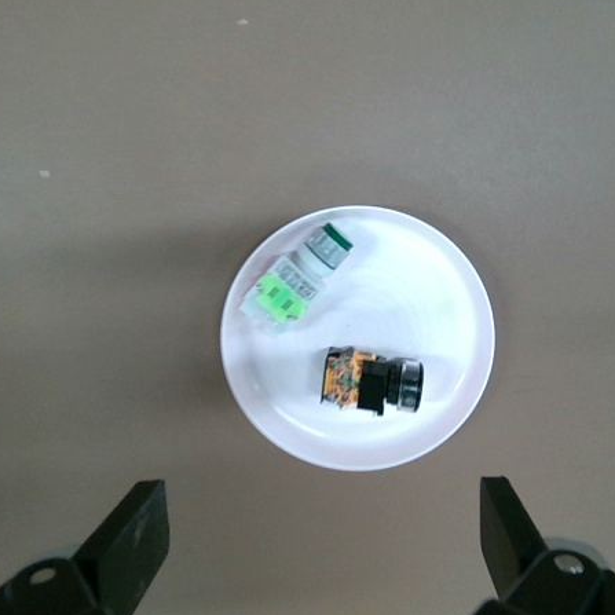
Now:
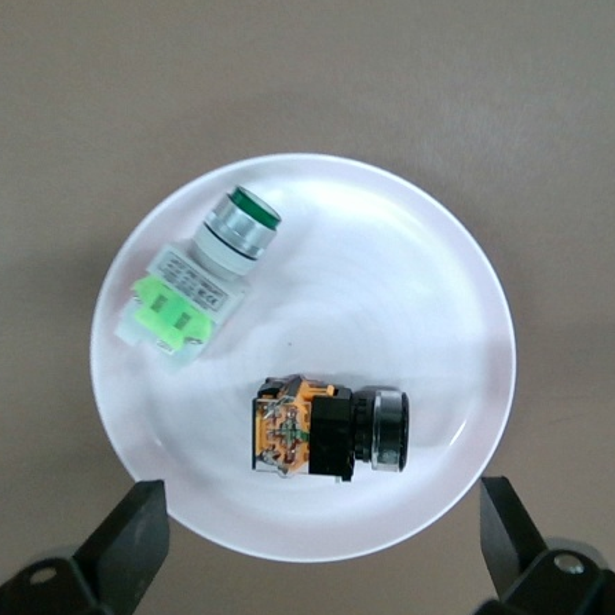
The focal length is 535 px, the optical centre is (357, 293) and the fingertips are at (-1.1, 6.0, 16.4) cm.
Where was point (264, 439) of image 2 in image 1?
[330, 384]
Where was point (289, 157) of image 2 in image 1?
[362, 207]
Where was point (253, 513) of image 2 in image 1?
[317, 434]
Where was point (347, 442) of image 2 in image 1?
[383, 391]
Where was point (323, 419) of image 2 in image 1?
[369, 374]
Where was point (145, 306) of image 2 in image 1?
[264, 293]
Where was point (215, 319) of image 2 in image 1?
[308, 305]
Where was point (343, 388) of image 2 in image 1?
[381, 357]
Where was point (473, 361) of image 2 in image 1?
[466, 346]
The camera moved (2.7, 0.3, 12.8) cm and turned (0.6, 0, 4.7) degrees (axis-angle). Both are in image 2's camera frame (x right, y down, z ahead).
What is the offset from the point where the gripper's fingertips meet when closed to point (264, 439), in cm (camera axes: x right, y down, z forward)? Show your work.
Match in image 1: (330, 384)
Lens distortion: small
With the camera's turn undone = (330, 384) rotated by (-0.6, 0, -4.7) degrees = (338, 392)
Disparity in x = 338 - 264 = 74 px
Pixels from centre = 338 - 357 = -19 px
Depth = (focal length × move right - pixels from centre × move ahead) / disparity = (535 × 2.7 - (-19) × 12.8) / 74 = (1444.5 - (-243.2)) / 74 = 1687.7 / 74 = 22.8 cm
Right of the camera = (x - centre x) × depth / focal length = (264 - 357) × 22.8 / 535 = -4.0 cm
Down from the camera = (y - centre y) × depth / focal length = (439 - 293) × 22.8 / 535 = 6.2 cm
From the fingertips = (right, down, depth) - fingertips = (-4.0, 6.2, 22.8) - (-1.1, 6.0, 16.4) = (-2.9, 0.2, 6.4) cm
Is that point where the fingertips would close? no
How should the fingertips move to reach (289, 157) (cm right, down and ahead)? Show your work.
Match in image 1: (362, 207)
Lens distortion: small
With the camera's turn undone = (362, 207) rotated by (-0.6, 0, -4.7) degrees = (355, 213)
Disparity in x = 355 - 289 = 66 px
Pixels from centre = 355 - 357 = -2 px
Depth = (focal length × move right - pixels from centre × move ahead) / disparity = (535 × 2.7 - (-2) × 12.8) / 66 = (1444.5 - (-25.6)) / 66 = 1470.1 / 66 = 22.3 cm
Right of the camera = (x - centre x) × depth / focal length = (289 - 357) × 22.3 / 535 = -2.8 cm
Down from the camera = (y - centre y) × depth / focal length = (157 - 293) × 22.3 / 535 = -5.7 cm
From the fingertips = (right, down, depth) - fingertips = (-2.8, -5.7, 22.3) - (-1.1, 6.0, 16.4) = (-1.7, -11.7, 5.9) cm
Is that point where the fingertips would close? no
